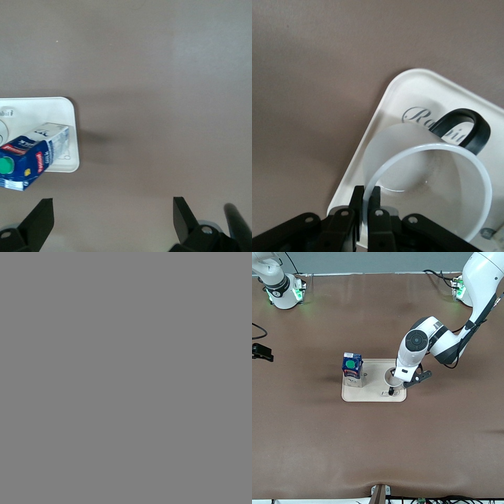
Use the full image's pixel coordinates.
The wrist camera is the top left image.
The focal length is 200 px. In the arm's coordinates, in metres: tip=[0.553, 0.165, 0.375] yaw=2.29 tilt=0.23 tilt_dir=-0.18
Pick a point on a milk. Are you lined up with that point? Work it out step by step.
Milk: pixel (28, 158)
Spot straight below the gripper: (147, 113)
Error right in the image ~ -0.217 m
Error up in the image ~ -0.060 m
Image right, in the arm's axes = (cos(yaw), sin(yaw)) = (cos(2.29), sin(2.29)) = (-0.659, 0.752)
Image up, in the arm's axes = (-sin(yaw), cos(yaw)) = (-0.752, -0.659)
Move = error right * image right + error up * image up = -0.217 * (-0.659, 0.752) + (-0.060) * (-0.752, -0.659) = (0.188, -0.124) m
New position = tip + move = (0.553, 0.165) + (0.188, -0.124) = (0.741, 0.041) m
Length of the move = sqrt(0.188**2 + (-0.124)**2) = 0.225 m
Lined up (within 0.02 m)? 0.225 >= 0.02, so no
